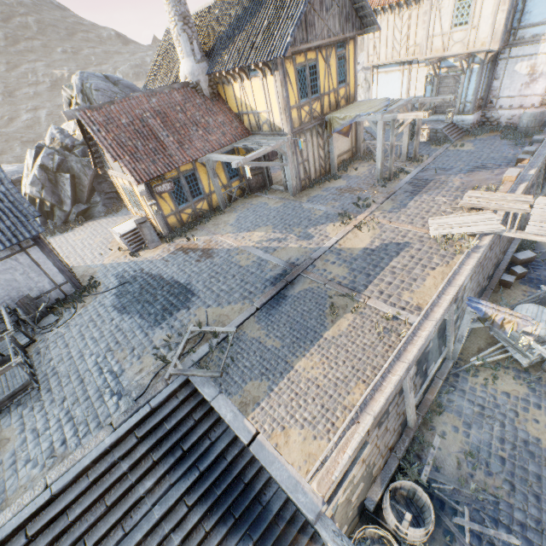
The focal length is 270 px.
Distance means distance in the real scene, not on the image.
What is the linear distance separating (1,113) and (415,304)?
70.7 meters

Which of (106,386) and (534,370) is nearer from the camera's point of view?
(106,386)

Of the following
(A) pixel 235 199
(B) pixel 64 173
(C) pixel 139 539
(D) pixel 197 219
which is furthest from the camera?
(B) pixel 64 173

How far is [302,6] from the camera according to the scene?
395 inches

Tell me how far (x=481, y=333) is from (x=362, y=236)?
5.55 metres

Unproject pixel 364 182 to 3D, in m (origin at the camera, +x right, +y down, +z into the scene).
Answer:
(4.75, -4.70, 14.13)

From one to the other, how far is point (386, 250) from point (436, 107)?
1374 centimetres

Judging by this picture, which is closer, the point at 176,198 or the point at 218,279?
the point at 218,279

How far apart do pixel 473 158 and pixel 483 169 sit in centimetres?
151

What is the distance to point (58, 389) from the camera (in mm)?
7645

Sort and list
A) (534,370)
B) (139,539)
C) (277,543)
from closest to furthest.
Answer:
(139,539)
(277,543)
(534,370)

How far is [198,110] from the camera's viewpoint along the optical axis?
13.7 m

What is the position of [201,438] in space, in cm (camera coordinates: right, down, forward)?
(-176, 407, 674)

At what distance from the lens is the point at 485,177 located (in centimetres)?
1202

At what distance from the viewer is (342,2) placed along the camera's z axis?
39.3 ft

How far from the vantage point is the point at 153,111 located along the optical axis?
1248 cm

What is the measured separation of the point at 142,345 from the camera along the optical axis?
27.3 ft

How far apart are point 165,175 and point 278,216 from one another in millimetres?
5489

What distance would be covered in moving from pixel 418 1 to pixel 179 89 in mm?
14886

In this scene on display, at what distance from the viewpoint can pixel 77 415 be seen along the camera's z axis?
271 inches

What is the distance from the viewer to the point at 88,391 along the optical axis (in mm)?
7398

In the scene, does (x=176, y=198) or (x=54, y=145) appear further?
(x=54, y=145)

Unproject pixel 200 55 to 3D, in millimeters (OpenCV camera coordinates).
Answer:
(-3551, -10569, 13289)
